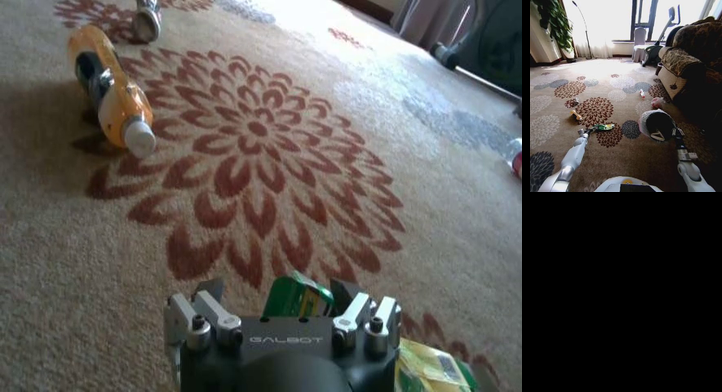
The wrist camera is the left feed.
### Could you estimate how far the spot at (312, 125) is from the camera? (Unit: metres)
0.576 metres

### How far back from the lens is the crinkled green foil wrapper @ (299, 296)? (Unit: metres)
0.222 metres

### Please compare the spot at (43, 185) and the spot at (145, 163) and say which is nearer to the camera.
the spot at (43, 185)

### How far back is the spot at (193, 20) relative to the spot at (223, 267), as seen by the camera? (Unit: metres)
0.512 metres

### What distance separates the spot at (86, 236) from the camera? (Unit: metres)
0.261 metres

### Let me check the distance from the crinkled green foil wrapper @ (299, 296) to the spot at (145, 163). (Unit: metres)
0.247 metres

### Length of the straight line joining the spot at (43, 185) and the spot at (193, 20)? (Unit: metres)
0.646 metres

